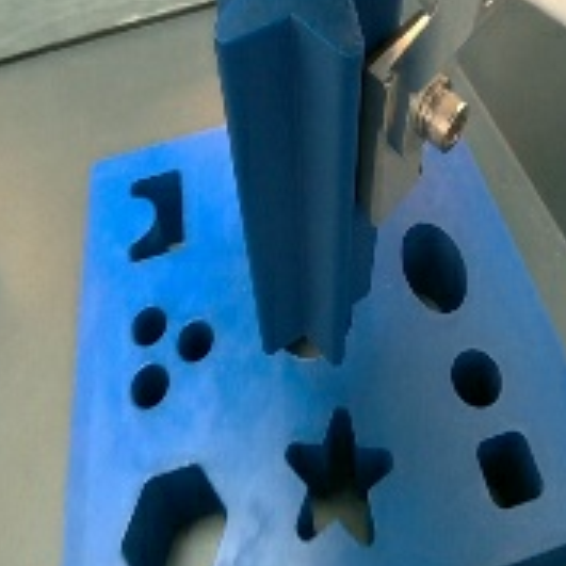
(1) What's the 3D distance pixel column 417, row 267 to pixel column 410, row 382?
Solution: 7.7 centimeters
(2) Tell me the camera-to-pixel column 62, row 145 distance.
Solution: 41.6 centimeters
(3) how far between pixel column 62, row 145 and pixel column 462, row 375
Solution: 34.1 centimeters
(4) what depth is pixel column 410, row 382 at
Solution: 22.8 centimeters
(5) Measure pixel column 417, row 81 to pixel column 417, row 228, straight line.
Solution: 17.3 centimeters
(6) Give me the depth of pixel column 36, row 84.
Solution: 46.1 centimeters
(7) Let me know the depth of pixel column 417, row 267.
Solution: 29.0 centimeters
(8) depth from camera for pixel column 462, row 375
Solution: 24.2 centimeters
